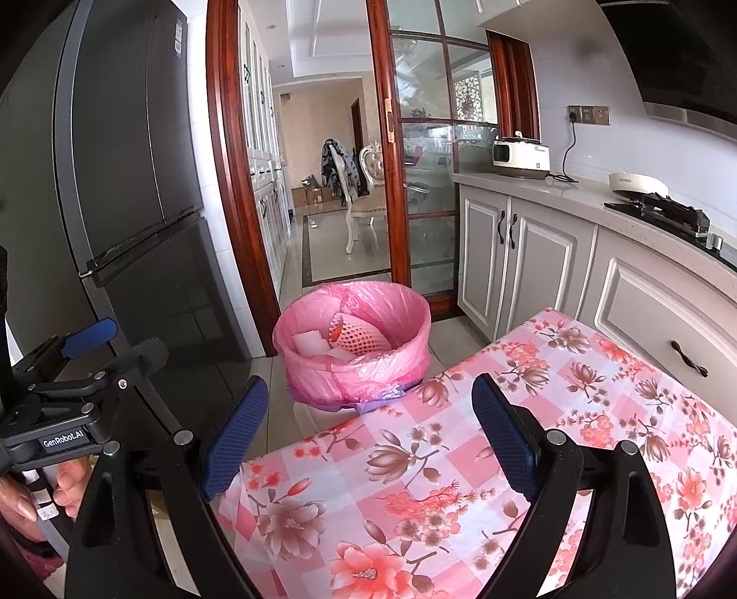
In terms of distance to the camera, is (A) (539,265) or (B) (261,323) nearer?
(A) (539,265)

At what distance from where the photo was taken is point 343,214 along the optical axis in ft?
13.978

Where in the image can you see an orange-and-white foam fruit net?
(355, 339)

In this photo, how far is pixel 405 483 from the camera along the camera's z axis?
260 mm

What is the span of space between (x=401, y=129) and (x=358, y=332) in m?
1.117

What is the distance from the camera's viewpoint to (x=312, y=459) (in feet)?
0.970

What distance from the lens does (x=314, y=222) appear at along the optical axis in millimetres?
4115

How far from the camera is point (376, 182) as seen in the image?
3.372 metres

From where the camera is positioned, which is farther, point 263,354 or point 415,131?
point 263,354

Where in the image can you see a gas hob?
[668, 214]

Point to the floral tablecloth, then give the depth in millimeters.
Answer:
(461,438), 300 millimeters

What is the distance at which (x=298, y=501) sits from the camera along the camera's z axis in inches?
9.72

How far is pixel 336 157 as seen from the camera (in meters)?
2.277

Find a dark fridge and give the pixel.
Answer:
(115, 184)

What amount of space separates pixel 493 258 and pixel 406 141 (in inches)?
27.67

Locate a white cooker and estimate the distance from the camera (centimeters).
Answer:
[521, 159], 99.1 centimeters

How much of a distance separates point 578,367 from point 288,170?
562.3 centimetres

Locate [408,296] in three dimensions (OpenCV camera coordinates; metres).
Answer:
(0.061, -0.013, 0.479)

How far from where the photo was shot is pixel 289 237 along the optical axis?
11.461ft

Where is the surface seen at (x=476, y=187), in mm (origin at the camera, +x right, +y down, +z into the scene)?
(432, -486, 1054)

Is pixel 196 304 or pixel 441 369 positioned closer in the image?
pixel 196 304

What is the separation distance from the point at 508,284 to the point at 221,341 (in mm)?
1160

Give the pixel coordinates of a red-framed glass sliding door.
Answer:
(415,161)
